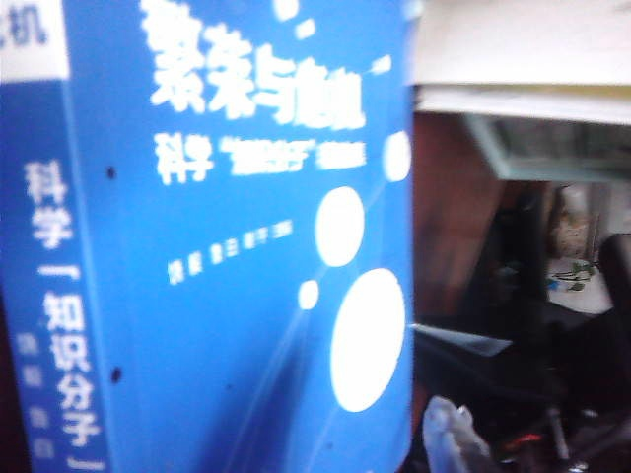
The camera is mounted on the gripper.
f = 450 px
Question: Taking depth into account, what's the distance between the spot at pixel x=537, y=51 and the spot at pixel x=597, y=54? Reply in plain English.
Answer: They're about 0.8 inches apart.

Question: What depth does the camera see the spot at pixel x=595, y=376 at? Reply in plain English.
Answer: The spot at pixel x=595, y=376 sits about 8.2 inches away.

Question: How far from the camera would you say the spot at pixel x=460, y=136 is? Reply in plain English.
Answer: Roughly 12.2 inches.

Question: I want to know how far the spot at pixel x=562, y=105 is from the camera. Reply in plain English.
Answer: 7.1 inches or so.

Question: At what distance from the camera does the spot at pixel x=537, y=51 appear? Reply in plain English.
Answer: Somewhere near 6.9 inches.

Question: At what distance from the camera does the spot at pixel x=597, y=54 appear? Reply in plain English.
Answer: Maybe 6.5 inches.

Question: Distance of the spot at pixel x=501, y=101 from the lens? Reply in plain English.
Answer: Roughly 7.4 inches from the viewpoint.

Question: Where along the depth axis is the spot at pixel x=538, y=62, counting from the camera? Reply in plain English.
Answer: Looks like 6.8 inches.

